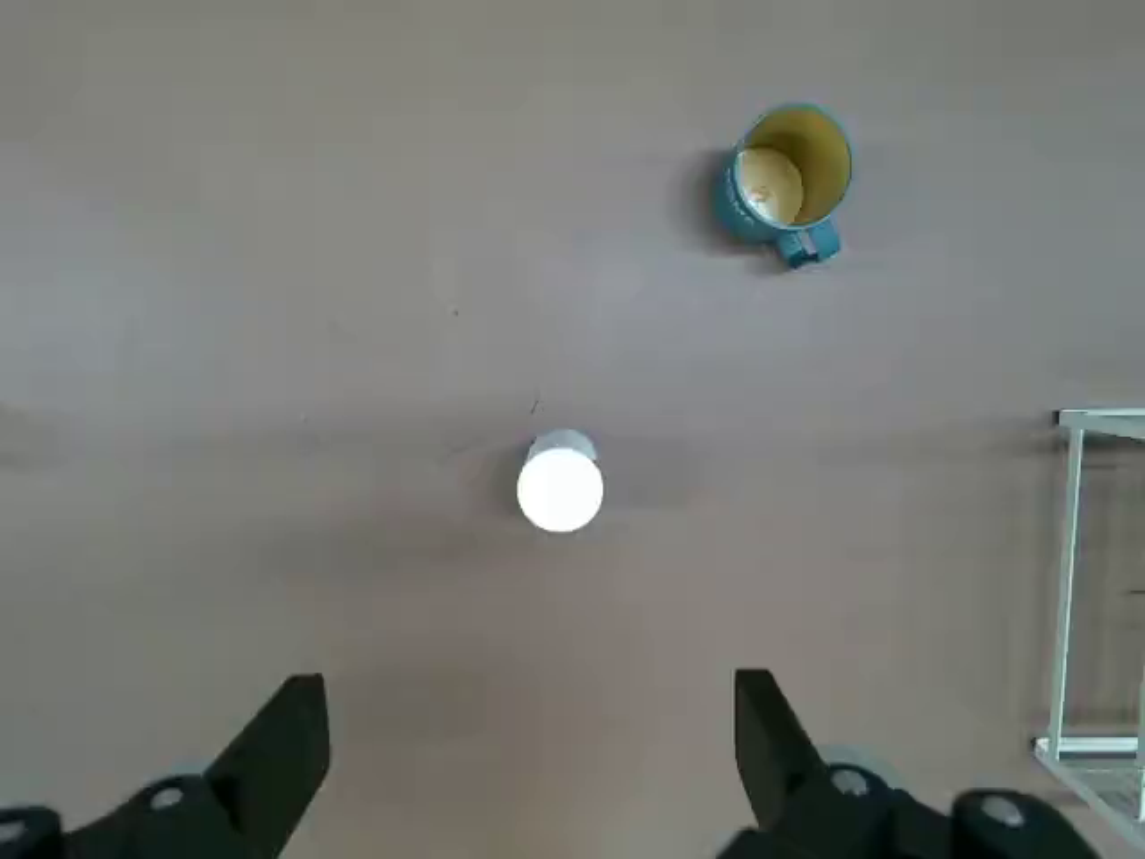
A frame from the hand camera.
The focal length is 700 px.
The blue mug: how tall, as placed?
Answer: 76 mm
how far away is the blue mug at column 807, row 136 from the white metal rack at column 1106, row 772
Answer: 604 mm
